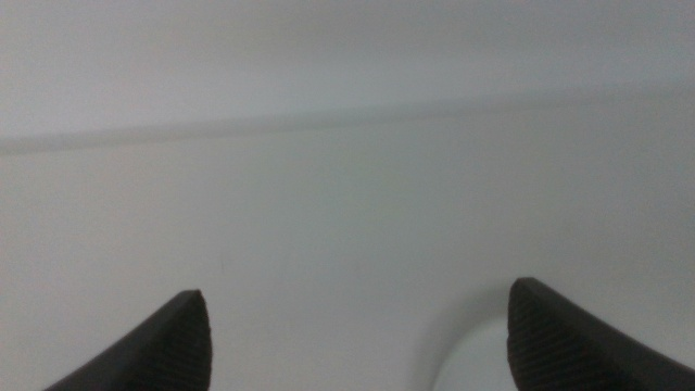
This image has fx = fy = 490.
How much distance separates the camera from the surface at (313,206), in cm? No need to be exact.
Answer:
about 46 centimeters
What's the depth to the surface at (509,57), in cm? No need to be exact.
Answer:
about 49 centimeters
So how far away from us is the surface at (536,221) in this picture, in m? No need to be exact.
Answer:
about 0.50 meters
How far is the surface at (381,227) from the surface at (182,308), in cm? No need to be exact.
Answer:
about 37 centimeters
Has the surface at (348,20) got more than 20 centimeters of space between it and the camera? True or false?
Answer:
true
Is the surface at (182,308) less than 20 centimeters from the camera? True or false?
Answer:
true
